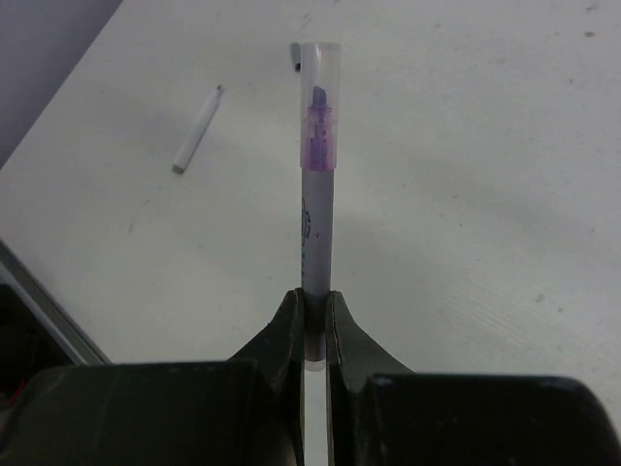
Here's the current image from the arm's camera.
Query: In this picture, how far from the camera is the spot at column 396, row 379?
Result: Around 1.4 in
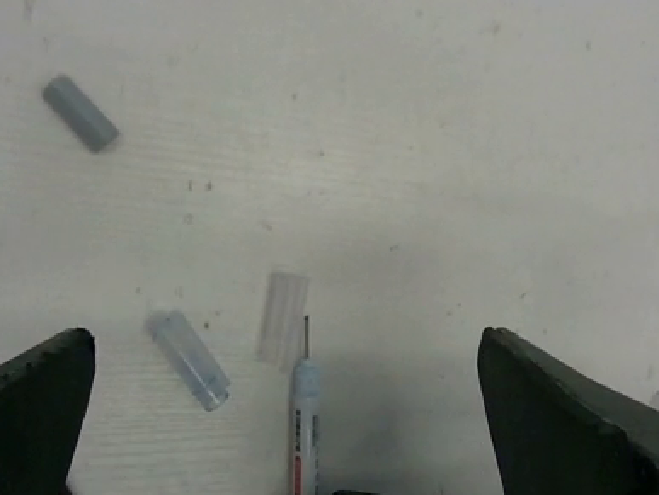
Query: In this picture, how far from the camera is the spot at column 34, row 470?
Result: Around 4.6 in
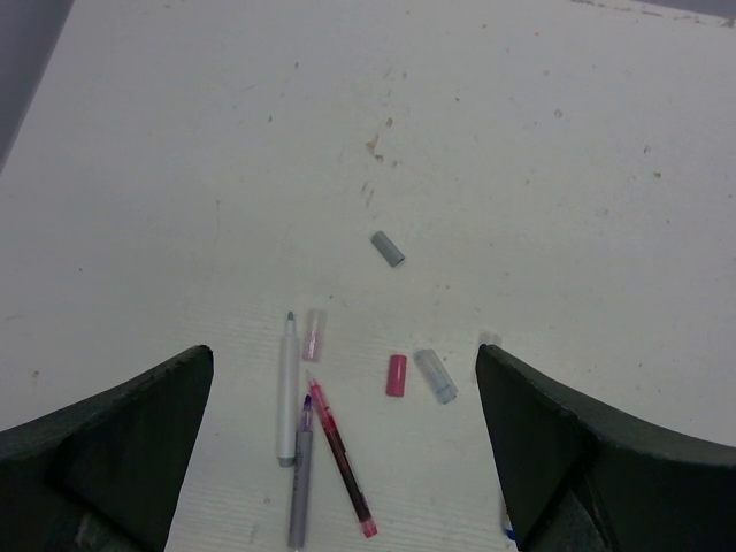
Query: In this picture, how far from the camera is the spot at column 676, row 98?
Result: Around 17.3 in
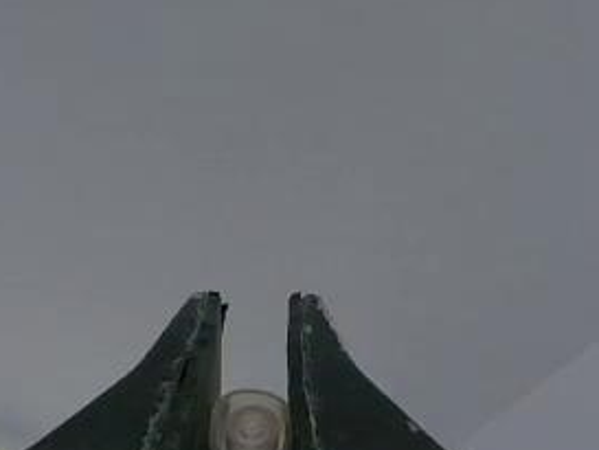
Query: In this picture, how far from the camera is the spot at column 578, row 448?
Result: Around 34.9 in
